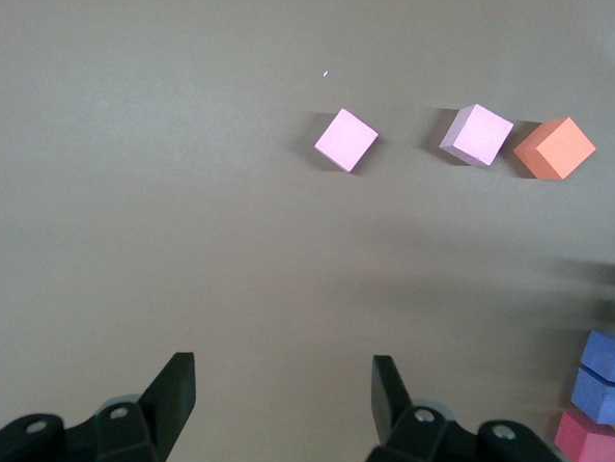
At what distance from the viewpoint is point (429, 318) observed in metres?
0.64

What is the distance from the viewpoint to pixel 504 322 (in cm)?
64.6

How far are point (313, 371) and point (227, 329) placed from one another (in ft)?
0.51

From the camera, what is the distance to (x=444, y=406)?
66.6 cm

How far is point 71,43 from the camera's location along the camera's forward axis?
0.58 m

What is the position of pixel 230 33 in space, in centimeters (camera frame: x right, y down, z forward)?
(-11.0, -28.4, 57.6)

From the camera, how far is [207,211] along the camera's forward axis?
614 millimetres

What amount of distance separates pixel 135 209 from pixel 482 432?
23.71 inches

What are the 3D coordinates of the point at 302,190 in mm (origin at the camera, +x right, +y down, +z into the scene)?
(-8, -61, 610)

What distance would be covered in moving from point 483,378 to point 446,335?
0.10 meters

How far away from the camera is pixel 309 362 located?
0.65 m

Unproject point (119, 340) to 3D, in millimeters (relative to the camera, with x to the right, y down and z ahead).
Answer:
(-302, 175, 644)

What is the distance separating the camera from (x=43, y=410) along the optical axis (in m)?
0.66

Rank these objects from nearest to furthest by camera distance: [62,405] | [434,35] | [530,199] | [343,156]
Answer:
1. [343,156]
2. [434,35]
3. [530,199]
4. [62,405]

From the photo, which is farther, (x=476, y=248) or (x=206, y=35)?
(x=476, y=248)

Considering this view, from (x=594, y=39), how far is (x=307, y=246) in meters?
0.52

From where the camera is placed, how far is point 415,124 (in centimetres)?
59.8

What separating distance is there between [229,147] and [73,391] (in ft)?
1.56

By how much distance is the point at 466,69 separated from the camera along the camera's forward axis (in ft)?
1.93

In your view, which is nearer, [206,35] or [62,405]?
[206,35]

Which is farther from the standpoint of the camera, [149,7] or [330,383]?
[330,383]

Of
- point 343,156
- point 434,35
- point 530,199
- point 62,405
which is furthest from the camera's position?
point 62,405

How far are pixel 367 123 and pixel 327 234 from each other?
0.18m
